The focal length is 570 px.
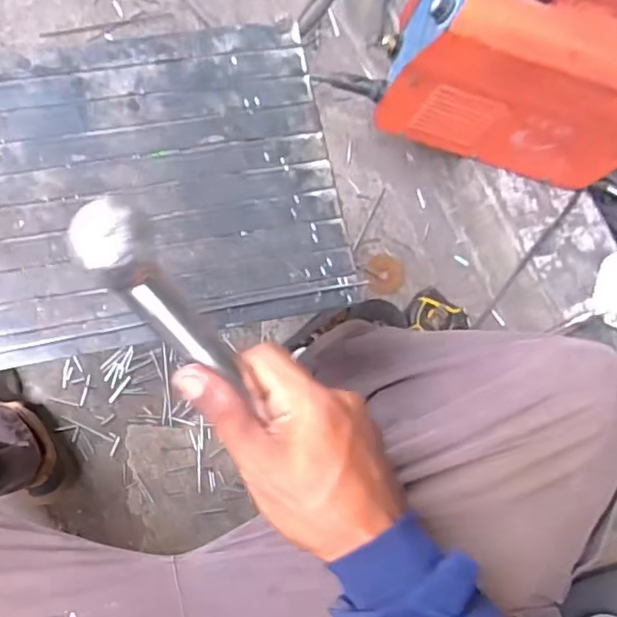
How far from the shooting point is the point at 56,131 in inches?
18.46

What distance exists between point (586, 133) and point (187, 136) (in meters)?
0.576

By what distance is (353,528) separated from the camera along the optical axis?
0.909ft

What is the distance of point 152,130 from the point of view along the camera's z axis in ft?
1.626

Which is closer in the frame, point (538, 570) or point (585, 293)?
point (538, 570)

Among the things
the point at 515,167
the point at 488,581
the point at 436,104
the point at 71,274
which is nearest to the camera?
the point at 488,581

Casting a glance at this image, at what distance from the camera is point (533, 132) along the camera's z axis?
0.889m

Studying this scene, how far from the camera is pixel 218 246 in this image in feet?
1.599

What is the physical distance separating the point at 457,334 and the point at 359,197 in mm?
490

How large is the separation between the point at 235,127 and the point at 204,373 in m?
0.290

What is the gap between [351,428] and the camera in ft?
0.963

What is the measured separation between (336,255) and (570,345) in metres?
0.188

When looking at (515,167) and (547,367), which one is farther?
(515,167)

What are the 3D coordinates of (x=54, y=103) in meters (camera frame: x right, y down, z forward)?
(-0.209, -0.162, 0.475)

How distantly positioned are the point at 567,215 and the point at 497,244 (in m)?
0.097

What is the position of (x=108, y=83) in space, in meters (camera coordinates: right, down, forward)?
(-0.169, -0.180, 0.494)

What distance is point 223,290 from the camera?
0.475 m

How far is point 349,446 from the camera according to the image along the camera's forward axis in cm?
28.9

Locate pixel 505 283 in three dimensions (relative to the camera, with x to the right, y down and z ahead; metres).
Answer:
(0.280, -0.021, 0.969)

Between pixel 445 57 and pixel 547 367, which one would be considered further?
pixel 445 57

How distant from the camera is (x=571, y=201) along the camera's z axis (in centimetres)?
98.3

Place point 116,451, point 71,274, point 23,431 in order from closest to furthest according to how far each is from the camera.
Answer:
1. point 71,274
2. point 23,431
3. point 116,451

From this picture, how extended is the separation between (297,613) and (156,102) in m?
0.417
